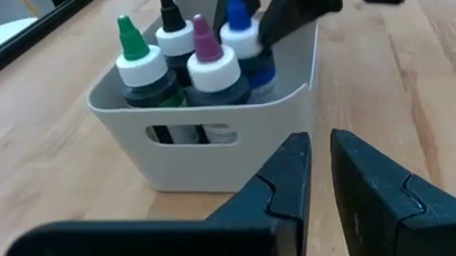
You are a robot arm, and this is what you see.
Along the gripper's pointing direction, the blue-tipped bottle near column 239, row 29 lies ahead of the fingertips by 129 mm.
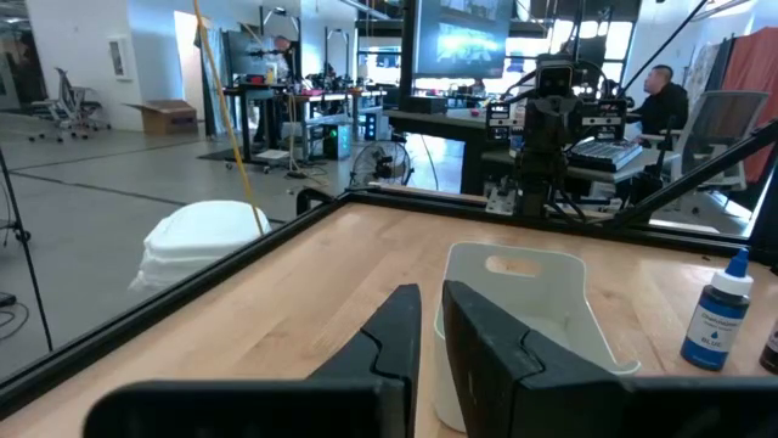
Along the gripper's pointing direction, the blue-tipped bottle lies ahead of the fingertips by 213 mm.
